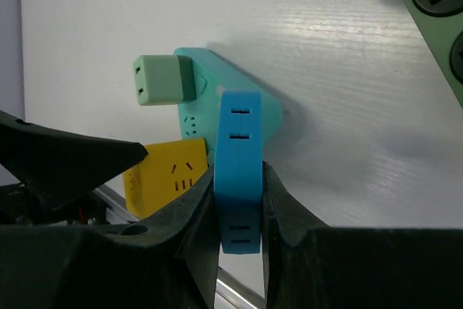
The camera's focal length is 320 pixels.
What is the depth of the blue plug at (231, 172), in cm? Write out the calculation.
Real span ≈ 1.6 cm
Edges: (215, 172), (261, 172)
Span in the image = 261 − 215 = 46 px
Distance from the camera = focal length × real span / span in the image = 320 × 1.6 / 46 = 11.1 cm
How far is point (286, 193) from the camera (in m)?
0.103
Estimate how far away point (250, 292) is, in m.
0.057
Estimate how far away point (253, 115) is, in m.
0.123
